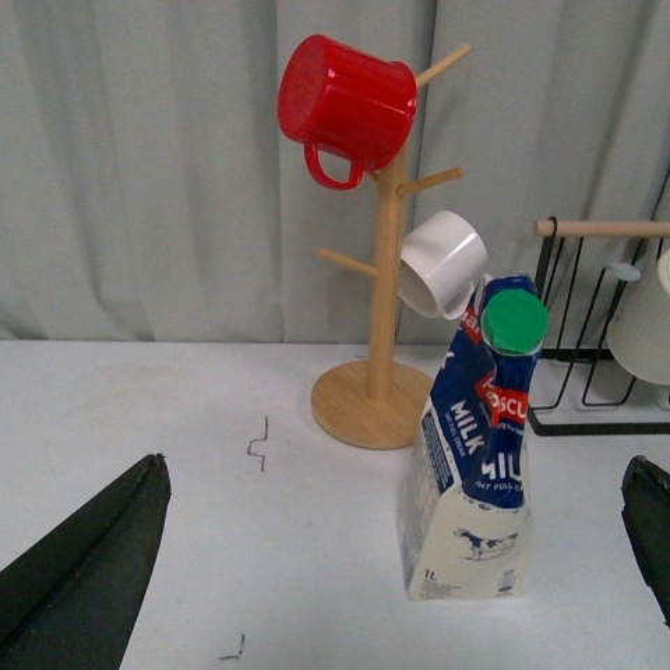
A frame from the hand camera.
Straight-line distance, gripper fingertips to the milk?
Answer:
205 mm.
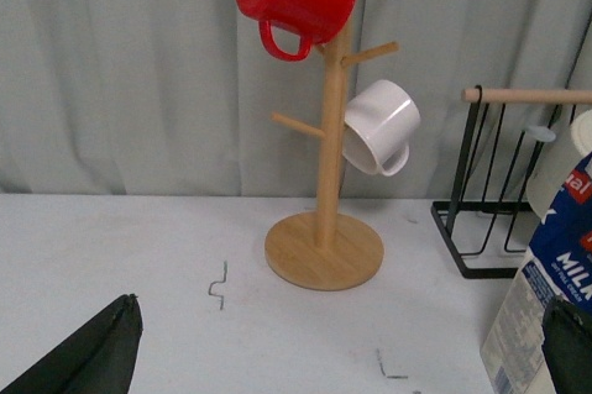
Straight-line distance, gripper fingertips to the milk at (585, 288)?
Answer:
282 mm.
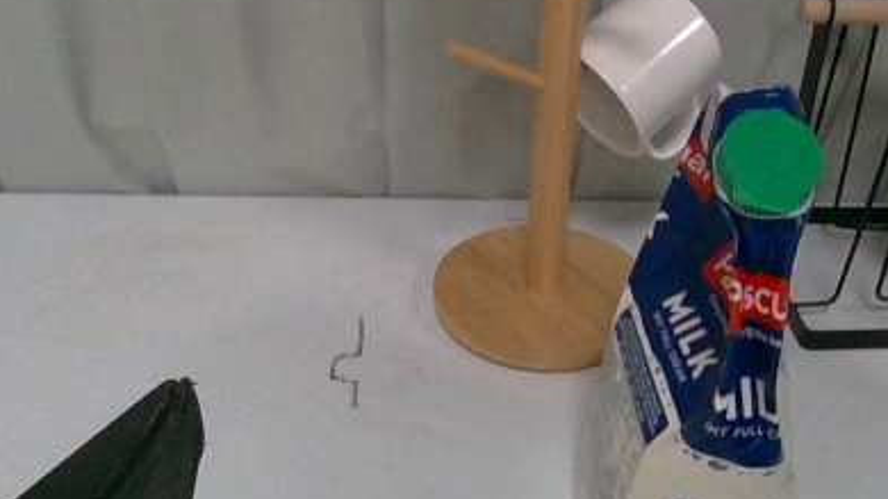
Straight-line distance, gripper fingertips to the milk at (711, 390)?
Answer:
198 mm.
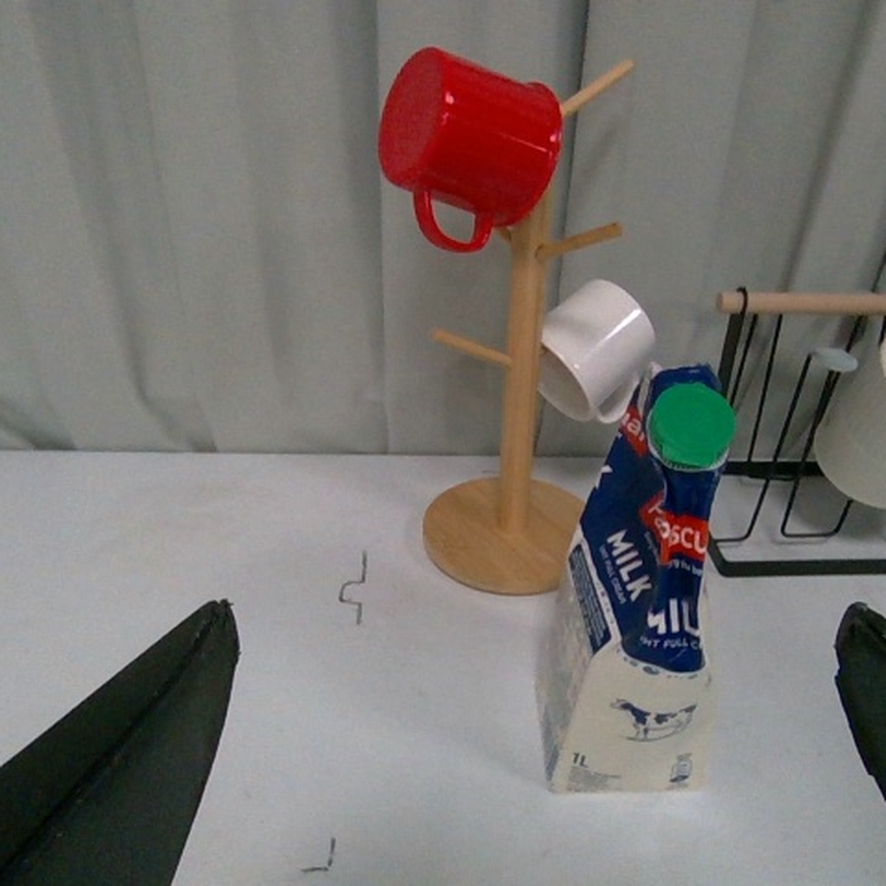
Straight-line distance, gripper fingertips to the mug tree at (519, 405)?
Answer:
368 mm.
